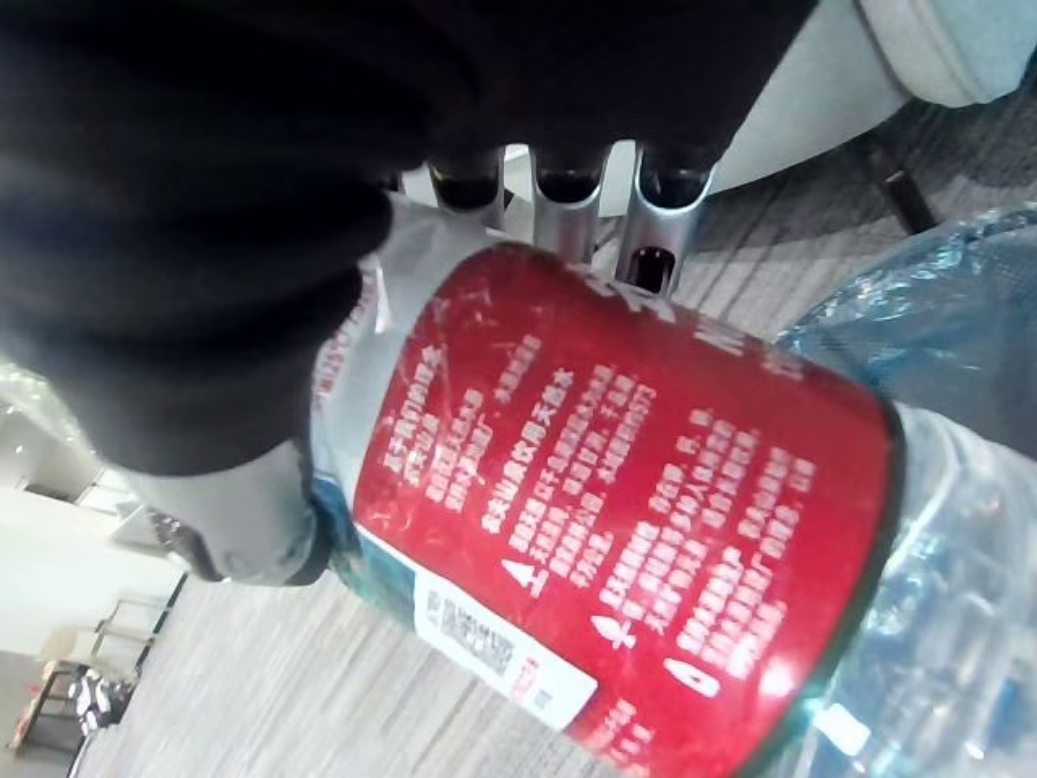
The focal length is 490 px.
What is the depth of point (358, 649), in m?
0.915
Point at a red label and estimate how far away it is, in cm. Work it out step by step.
Position in the image: (645, 485)
Opposite edges: (381, 411), (837, 621)
Apparent size = √((837 - 381)² + (621 - 411)²) = 502 px
True size ≈ 7.3 cm
Depth = focal length · true size / apparent size = 490 · 7.3 / 502 = 7.1 cm
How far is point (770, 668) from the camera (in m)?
0.068
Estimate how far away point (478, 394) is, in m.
0.076
